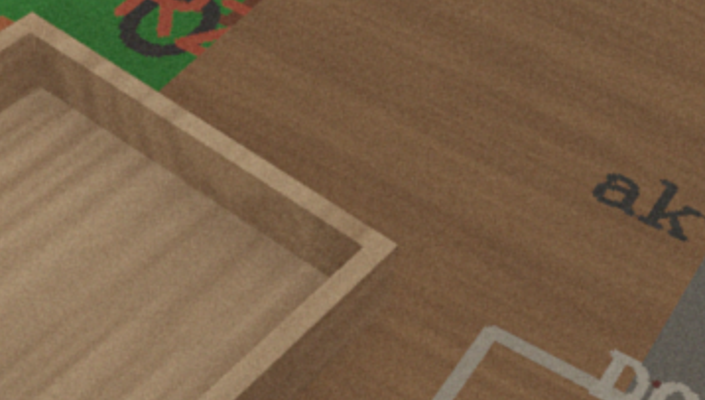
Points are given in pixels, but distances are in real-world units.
If I drew a straight line from the point at (x=585, y=119) to the point at (x=373, y=32), how long would it be? around 2.0 in
Let me check the distance from the point at (x=538, y=44) to the point at (x=615, y=56). around 0.7 in
What's the camera's distance to the point at (x=615, y=56)? around 11.1 in
depth of the point at (x=538, y=44) around 11.2 in
How far back from the lens is the point at (x=585, y=119)? around 10.6 in
is the point at (x=373, y=32) nearer to camera compared to the point at (x=522, y=314) no
From the camera, how far is the point at (x=672, y=36)? around 11.4 in
